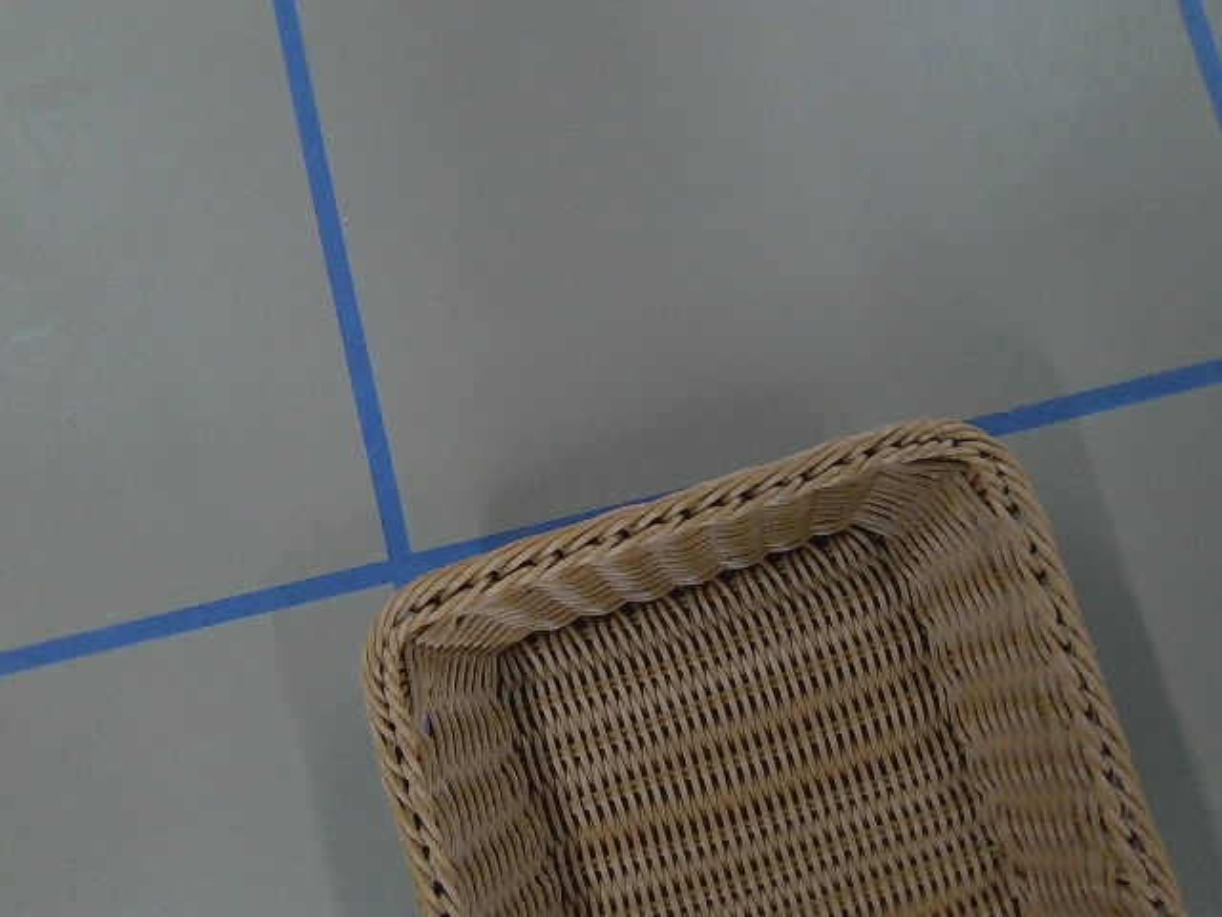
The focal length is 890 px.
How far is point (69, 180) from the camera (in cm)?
41.5
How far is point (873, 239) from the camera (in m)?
0.40
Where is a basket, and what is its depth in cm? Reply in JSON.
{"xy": [795, 686], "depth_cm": 35.8}
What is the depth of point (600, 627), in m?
0.37
